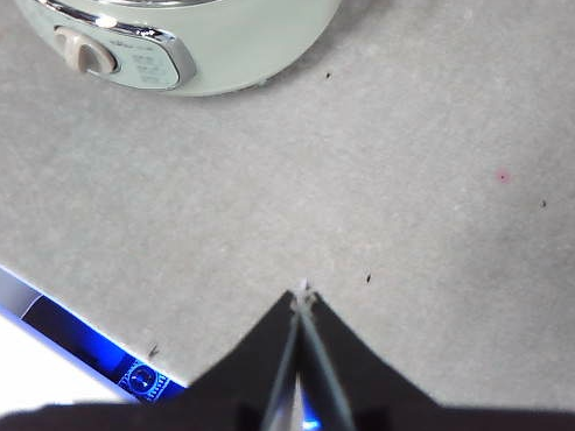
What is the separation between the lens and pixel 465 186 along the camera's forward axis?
405mm

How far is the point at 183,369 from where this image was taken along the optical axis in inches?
14.95

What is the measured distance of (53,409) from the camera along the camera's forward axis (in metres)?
0.06

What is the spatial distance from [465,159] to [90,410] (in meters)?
0.39

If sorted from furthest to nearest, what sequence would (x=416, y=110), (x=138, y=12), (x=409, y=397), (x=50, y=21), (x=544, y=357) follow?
(x=416, y=110), (x=544, y=357), (x=50, y=21), (x=138, y=12), (x=409, y=397)

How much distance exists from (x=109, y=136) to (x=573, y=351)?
1.257ft

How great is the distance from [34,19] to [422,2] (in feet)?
0.97

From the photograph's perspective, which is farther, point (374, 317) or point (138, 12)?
point (374, 317)

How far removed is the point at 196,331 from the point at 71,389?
0.307 ft

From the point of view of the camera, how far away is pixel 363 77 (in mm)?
423

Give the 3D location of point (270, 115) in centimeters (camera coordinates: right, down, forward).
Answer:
(-1.4, -7.9, 41.6)

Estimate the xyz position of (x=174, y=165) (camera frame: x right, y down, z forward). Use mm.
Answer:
(-87, -38, 408)

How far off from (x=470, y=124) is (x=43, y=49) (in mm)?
346

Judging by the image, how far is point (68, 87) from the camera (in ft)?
1.38

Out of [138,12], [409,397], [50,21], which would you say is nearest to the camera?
[409,397]

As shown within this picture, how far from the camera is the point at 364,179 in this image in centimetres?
40.7

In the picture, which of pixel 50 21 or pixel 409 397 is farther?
pixel 50 21

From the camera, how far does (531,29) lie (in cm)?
43.0

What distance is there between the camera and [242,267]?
0.39 metres

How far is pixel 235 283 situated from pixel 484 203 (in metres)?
0.20

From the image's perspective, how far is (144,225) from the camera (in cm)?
39.9

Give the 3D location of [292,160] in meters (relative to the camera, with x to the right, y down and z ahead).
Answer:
(0.004, -0.043, 0.410)
